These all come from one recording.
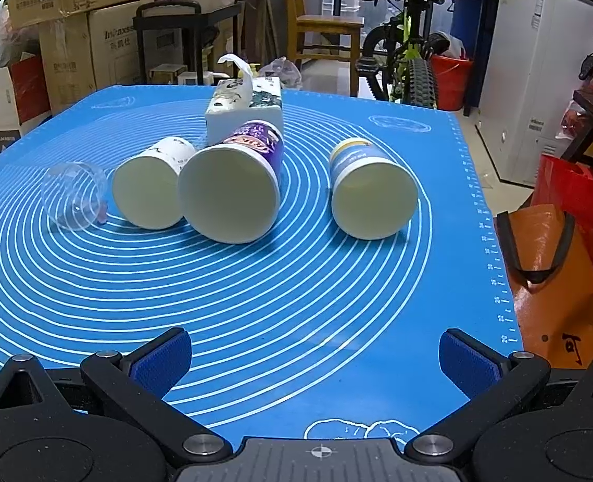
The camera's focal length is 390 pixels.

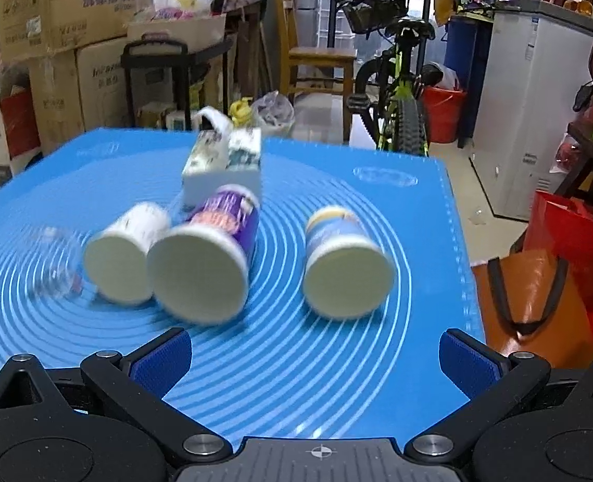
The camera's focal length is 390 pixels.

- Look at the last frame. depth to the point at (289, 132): 1764 mm
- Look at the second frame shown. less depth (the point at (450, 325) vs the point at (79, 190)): The point at (450, 325)
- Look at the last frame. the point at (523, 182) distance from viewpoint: 1229 mm
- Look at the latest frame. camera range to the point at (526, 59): 1041 mm
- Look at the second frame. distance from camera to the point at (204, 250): 263 mm
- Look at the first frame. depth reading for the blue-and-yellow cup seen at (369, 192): 290 mm
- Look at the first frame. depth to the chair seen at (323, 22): 1671 mm
